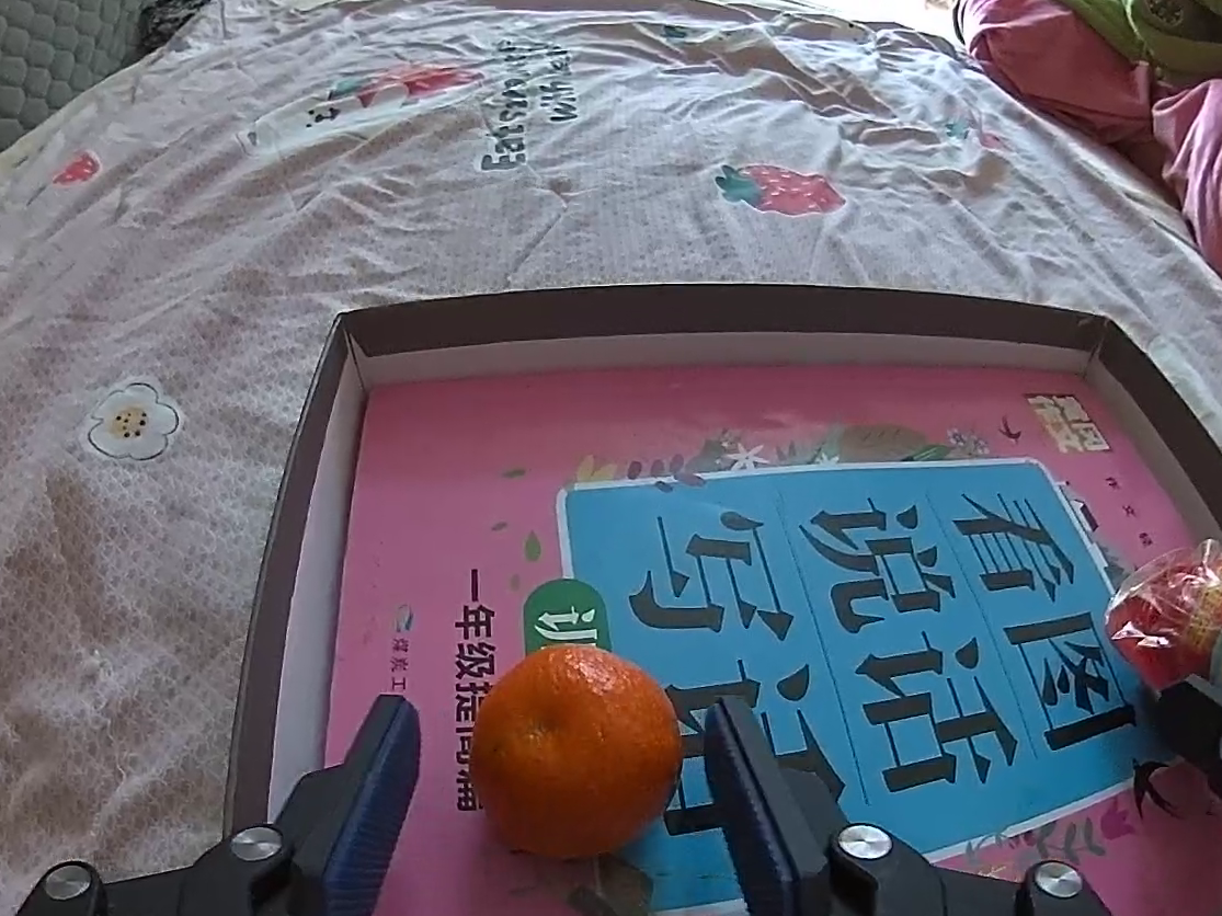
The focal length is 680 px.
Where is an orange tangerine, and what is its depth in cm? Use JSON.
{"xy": [579, 751], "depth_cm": 11.1}
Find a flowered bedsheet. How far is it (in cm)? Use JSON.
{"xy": [139, 247], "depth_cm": 26.0}
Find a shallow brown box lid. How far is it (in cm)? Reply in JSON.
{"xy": [299, 487], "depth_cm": 15.5}
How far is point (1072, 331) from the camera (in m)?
0.21
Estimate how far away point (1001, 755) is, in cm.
13.4
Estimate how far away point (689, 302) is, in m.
0.20
